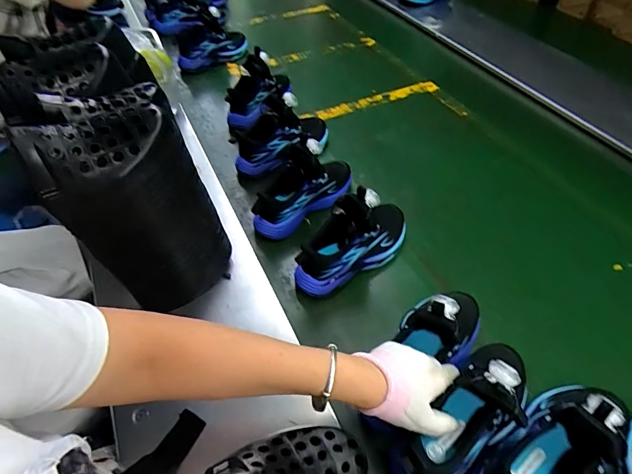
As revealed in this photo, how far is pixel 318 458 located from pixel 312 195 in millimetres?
424

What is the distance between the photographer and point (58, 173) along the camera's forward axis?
374mm

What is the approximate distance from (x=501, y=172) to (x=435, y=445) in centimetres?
58.9

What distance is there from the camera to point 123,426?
0.465m

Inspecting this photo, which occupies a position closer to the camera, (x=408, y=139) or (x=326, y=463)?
(x=326, y=463)

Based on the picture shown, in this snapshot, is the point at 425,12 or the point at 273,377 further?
the point at 425,12

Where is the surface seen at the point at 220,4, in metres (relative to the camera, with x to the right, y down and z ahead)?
(-0.289, -0.702, 1.212)

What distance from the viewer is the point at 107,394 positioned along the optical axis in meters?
0.321

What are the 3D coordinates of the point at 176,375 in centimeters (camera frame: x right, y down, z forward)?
(-11.7, 11.7, 33.9)

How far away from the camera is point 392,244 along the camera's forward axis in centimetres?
64.7

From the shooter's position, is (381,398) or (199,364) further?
(381,398)

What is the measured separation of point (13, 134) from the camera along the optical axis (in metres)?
0.354

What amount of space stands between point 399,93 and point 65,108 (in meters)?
0.780

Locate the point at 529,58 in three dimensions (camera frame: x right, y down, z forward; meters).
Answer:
(0.724, -0.606, 1.360)

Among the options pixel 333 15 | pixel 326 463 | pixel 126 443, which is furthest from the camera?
pixel 333 15

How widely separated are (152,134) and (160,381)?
237 mm

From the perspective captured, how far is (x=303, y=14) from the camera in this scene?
1.301 m

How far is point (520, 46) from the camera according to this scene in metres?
1.327

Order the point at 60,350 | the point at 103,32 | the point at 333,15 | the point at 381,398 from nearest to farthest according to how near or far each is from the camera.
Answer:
1. the point at 60,350
2. the point at 381,398
3. the point at 103,32
4. the point at 333,15

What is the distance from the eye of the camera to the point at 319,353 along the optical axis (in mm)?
386

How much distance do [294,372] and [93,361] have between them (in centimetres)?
16.5

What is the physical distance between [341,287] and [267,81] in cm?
50.9

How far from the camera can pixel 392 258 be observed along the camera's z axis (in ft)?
2.143
